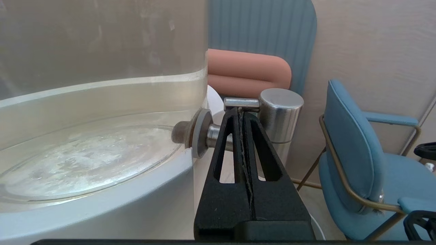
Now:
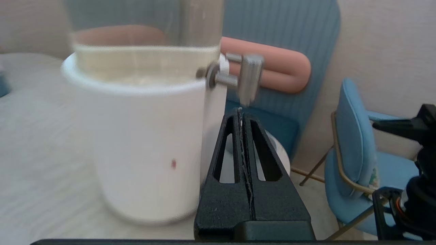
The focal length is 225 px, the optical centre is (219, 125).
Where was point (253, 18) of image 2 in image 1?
[223, 25]
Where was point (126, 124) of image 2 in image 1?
out of view
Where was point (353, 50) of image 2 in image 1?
[333, 49]
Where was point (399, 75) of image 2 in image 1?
[381, 71]
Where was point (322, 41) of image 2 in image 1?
[300, 42]
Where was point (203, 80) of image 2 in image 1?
[188, 150]
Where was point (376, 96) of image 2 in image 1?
[361, 95]
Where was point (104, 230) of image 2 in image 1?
out of view
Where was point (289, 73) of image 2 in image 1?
[269, 80]
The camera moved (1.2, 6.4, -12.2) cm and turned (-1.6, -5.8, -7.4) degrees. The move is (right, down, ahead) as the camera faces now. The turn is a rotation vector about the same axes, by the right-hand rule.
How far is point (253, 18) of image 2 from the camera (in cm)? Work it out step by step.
Match in image 1: (223, 25)
Lens distortion: small
With the camera's turn undone = (223, 25) rotated by (1.6, 5.8, 7.4) degrees = (260, 19)
Shift in x = 260 - 253 = 7 px, too small to triangulate
Estimated depth ≈ 111.4 cm
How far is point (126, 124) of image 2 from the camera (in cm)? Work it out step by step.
Match in image 1: out of view, so can't triangulate
Estimated depth ≈ 26.1 cm
